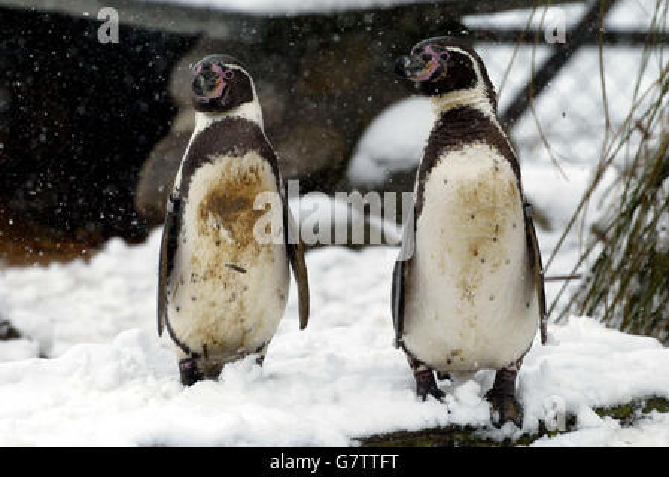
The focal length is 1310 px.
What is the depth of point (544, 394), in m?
2.077
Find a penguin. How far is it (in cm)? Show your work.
Position in the image: (467, 237)
Edges: (452, 38), (496, 425)
Span in pixels = sqrt((496 - 452)^2 + (425 - 38)^2) = 389 px
True span: about 60.0 cm
Distance = focal length * true span / span in pixels = 1310 * 60.0 / 389 = 202.1 cm
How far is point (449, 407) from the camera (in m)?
2.032
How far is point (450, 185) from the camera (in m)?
1.998
